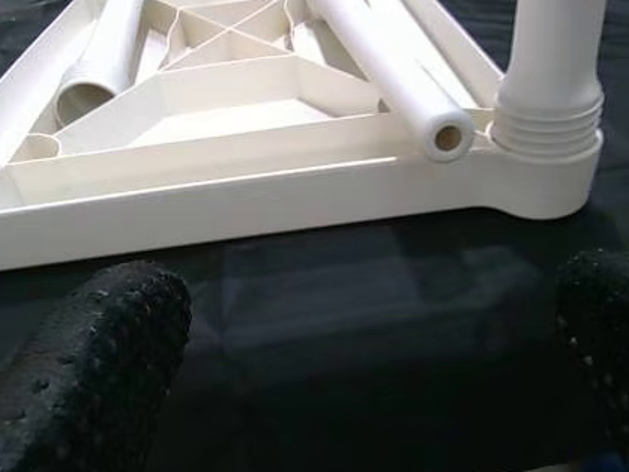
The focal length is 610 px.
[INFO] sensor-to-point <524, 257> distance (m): 0.281
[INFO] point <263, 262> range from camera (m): 0.305
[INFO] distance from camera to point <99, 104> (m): 0.425
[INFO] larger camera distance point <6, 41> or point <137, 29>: point <6, 41>
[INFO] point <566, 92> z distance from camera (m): 0.263
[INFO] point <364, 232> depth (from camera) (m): 0.312
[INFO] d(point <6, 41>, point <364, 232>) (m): 0.540
